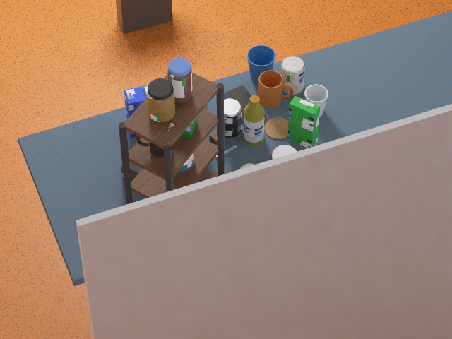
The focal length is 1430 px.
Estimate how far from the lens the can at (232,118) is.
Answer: 4.40 metres.
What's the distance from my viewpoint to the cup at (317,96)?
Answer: That's 4.53 metres.
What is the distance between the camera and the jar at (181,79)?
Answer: The jar at (181,79) sits about 3.92 metres away.
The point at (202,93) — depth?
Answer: Its depth is about 4.02 metres.
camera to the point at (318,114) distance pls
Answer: That's 4.36 metres.
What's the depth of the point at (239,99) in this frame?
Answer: Maybe 4.56 metres.
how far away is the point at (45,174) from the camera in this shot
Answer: Depth: 4.39 metres.
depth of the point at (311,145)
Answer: Roughly 4.43 metres from the viewpoint.
